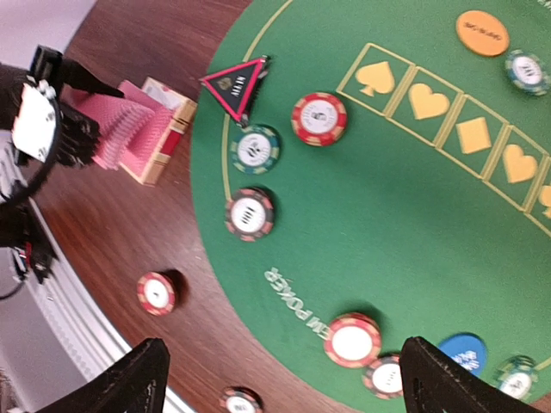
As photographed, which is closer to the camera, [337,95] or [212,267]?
[337,95]

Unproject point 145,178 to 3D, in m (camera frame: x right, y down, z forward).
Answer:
(-0.127, -0.025, 0.255)

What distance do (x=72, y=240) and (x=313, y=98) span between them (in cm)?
33.5

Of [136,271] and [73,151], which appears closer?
[73,151]

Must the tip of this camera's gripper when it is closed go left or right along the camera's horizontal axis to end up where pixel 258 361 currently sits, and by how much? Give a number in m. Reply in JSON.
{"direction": "left", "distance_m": 0.020}

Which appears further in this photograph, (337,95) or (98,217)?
(98,217)

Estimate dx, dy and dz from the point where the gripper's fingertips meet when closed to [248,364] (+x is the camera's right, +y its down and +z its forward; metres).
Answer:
(-0.030, 0.088, 0.140)

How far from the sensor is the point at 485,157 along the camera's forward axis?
184mm

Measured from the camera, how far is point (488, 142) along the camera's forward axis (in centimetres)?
18.3

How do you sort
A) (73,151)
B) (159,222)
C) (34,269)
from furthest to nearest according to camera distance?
(34,269) > (159,222) > (73,151)

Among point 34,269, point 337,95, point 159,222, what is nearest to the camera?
point 337,95

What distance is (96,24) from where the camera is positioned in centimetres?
33.6

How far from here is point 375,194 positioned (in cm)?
20.8

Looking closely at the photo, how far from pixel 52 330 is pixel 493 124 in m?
0.591

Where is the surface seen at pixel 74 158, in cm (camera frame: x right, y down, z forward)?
(-13.5, -3.0, 15.8)

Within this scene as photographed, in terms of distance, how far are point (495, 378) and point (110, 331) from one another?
39.7 cm

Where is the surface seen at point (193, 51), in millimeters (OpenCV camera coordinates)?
(-91, -161, 269)

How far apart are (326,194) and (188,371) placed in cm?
21.9

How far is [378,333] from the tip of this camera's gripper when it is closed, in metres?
0.126

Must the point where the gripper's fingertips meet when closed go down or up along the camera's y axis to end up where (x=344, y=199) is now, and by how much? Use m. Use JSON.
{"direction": "up", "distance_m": 0.059}

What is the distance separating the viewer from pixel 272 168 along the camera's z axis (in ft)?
0.764

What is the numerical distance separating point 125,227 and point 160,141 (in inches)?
4.11

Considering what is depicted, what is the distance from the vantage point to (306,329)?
218mm

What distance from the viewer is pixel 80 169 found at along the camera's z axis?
313 mm

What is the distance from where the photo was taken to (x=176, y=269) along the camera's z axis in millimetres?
258

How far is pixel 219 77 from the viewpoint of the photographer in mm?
242

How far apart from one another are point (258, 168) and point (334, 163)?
5.9cm
